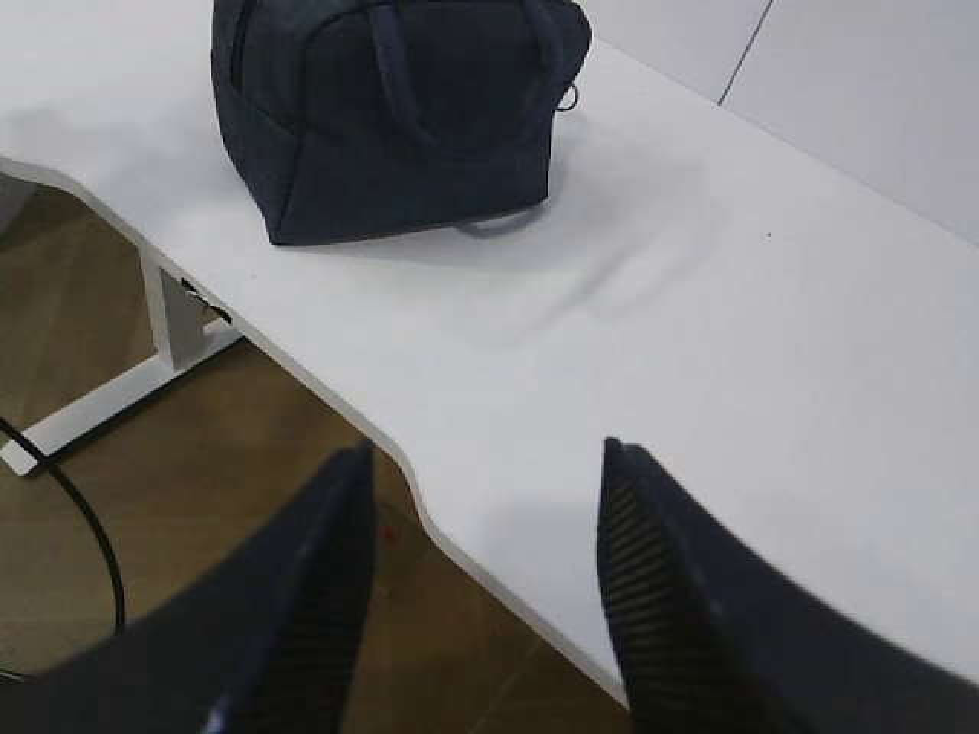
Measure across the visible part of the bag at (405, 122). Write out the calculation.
True size ≈ 23.2 cm
Edges: (219, 122), (551, 122)
Apparent size = 551 - 219 = 332 px
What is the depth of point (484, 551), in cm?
41.0
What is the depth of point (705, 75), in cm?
80.5
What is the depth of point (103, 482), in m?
1.268
